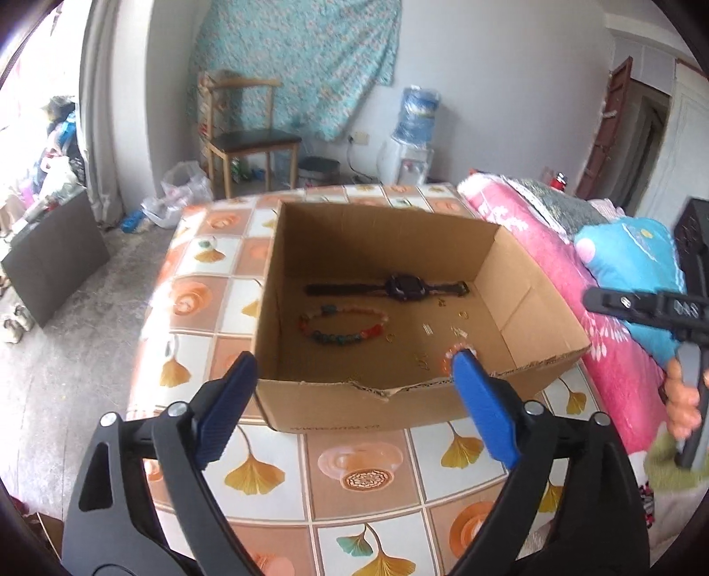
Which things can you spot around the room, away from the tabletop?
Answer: I can see a wooden chair, a hanging curtain, a water dispenser with a blue bottle, plastic bags, a blue pillow, pink bedding and a pair of shoes.
What's the 3D distance the spot at 386,401 to the tiled ginkgo-leaf cloth at 355,479, in millimetres?
Answer: Approx. 99 millimeters.
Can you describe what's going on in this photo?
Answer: A gripper with blue pads is reaching toward an open cardboard box on a table covered with a tile-patterned cloth, and the box holds a watch and some beaded bracelets. On the right, a hand is holding another black and grey device beside pink bedding. Behind the table are a wooden chair, a hanging curtain and a water dispenser.
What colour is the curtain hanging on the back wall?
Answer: The curtain is light teal blue with a small pattern on it.
